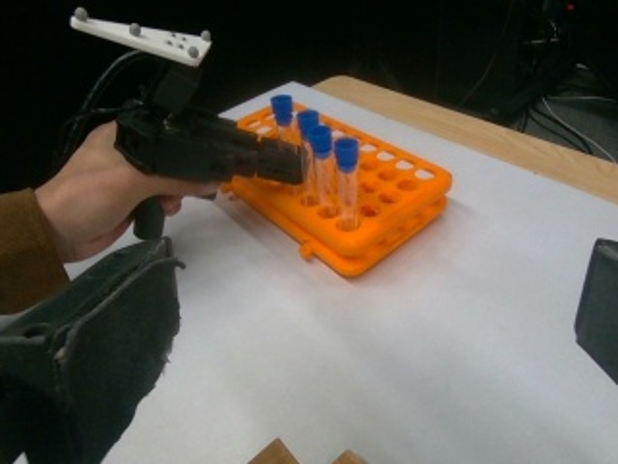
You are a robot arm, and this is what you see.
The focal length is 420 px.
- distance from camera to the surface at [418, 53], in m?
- 1.563 m
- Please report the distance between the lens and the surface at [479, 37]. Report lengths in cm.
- 141.1 cm
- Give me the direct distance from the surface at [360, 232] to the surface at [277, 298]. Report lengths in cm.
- 8.6 cm
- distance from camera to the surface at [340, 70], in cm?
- 160.0 cm
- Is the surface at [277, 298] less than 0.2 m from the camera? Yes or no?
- no
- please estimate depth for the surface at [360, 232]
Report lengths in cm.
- 30.6 cm
